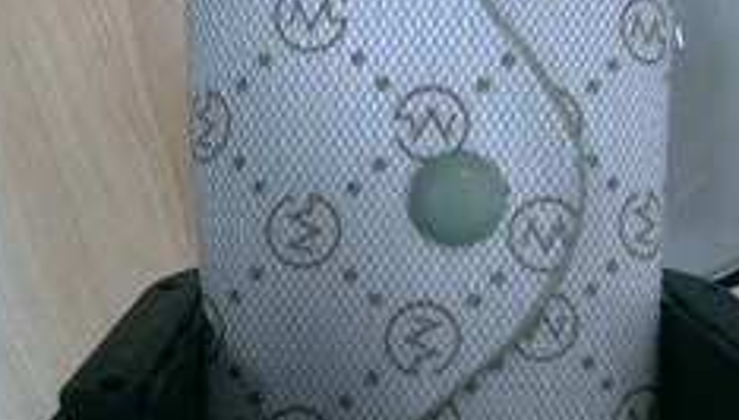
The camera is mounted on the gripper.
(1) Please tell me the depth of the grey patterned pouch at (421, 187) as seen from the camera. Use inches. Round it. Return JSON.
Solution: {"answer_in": 3}
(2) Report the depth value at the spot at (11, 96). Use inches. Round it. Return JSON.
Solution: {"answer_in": 8}
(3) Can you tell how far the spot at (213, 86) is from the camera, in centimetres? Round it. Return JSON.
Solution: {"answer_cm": 8}
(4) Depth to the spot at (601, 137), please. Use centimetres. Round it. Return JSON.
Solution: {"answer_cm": 8}
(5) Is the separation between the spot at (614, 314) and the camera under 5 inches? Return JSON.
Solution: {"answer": true}
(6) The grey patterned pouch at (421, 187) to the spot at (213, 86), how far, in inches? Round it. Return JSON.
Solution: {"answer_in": 1}
